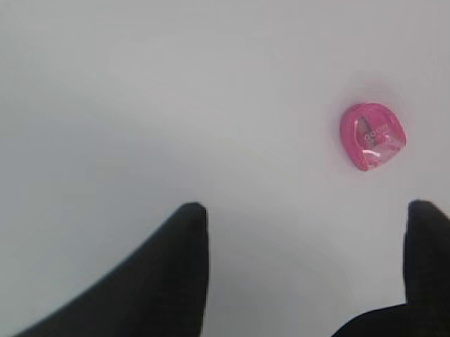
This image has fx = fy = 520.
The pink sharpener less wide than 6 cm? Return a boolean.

true

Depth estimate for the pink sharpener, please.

about 32 cm

